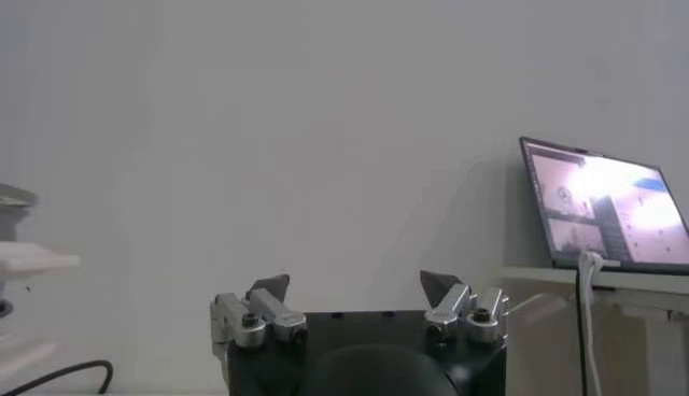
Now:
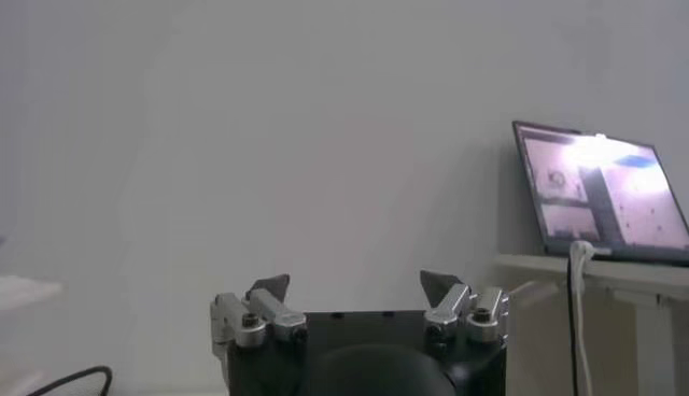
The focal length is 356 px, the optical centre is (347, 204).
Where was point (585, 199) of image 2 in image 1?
[592, 216]
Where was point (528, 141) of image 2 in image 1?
[535, 157]
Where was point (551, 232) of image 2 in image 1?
[559, 247]
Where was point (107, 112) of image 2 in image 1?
[127, 110]
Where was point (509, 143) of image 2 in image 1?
[516, 159]
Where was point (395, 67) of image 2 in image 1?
[406, 81]
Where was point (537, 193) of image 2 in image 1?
[544, 208]
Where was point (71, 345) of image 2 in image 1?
[74, 339]
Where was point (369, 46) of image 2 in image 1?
[382, 60]
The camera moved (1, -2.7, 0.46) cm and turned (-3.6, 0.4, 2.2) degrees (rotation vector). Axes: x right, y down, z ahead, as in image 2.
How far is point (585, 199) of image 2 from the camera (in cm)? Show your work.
Same point in image 1: (592, 216)
Lens distortion: small
Without the rotation = (592, 216) rotated by (3.6, -0.4, -2.2) degrees = (588, 184)
Shift in y = 184 − 199 = -15 px
Pixels from centre = 184 − 204 = -20 px
Depth = (focal length × move down − pixels from centre × move ahead) / shift = (356 × (-2.7) − (-20) × 0.46) / (-15) = (-961.2 − (-9.2)) / (-15) = -952 / (-15) = 63.5 cm
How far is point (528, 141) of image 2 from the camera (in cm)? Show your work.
Same point in image 1: (535, 157)
Lens distortion: small
Without the rotation = (535, 157) rotated by (3.6, -0.4, -2.2) degrees = (531, 127)
Shift in y = 127 − 141 = -14 px
Pixels from centre = 127 − 204 = -77 px
Depth = (focal length × move down − pixels from centre × move ahead) / shift = (356 × (-2.7) − (-77) × 0.46) / (-14) = (-961.2 − (-35.42)) / (-14) = -925.78 / (-14) = 66.1 cm
